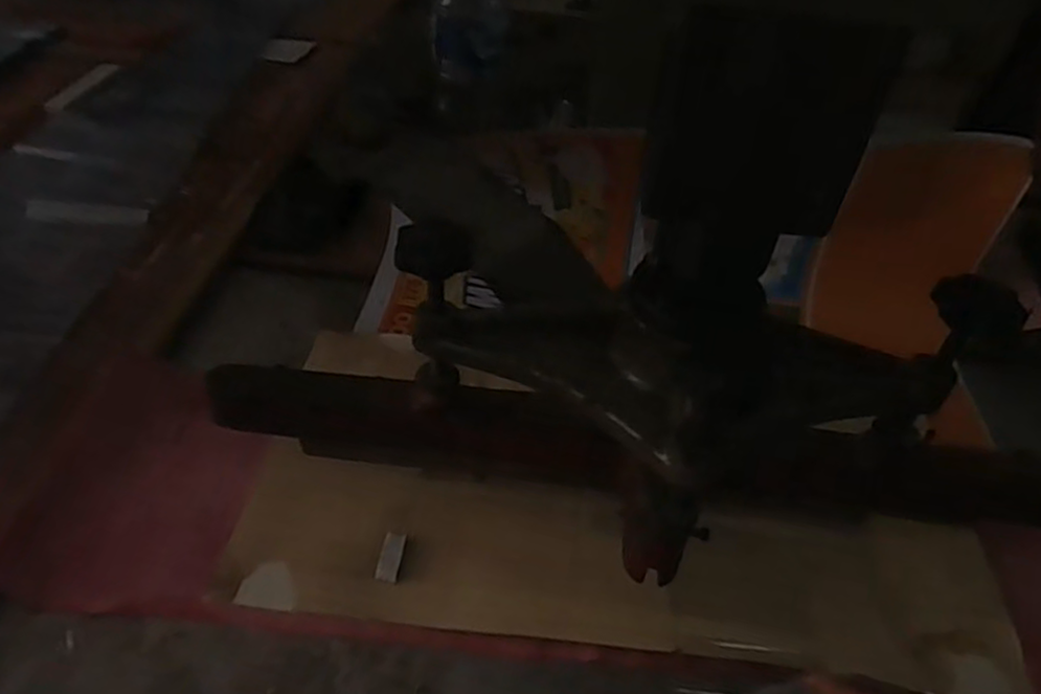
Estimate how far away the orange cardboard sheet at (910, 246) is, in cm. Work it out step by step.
Edge pixels: (965, 133), (861, 344)
Real span ≈ 18.0 cm
Span in the image = √((965 - 861)² + (344 - 133)²) = 235 px
Focal length ≈ 720 px
Distance = focal length × real span / span in the image = 720 × 18.0 / 235 = 55.1 cm
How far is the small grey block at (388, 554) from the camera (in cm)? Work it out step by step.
Edge pixels: (397, 532), (384, 582)
Real span ≈ 2.9 cm
Span in the image = √((397 - 384)² + (582 - 532)²) = 52 px
Distance = focal length × real span / span in the image = 720 × 2.9 / 52 = 40.2 cm
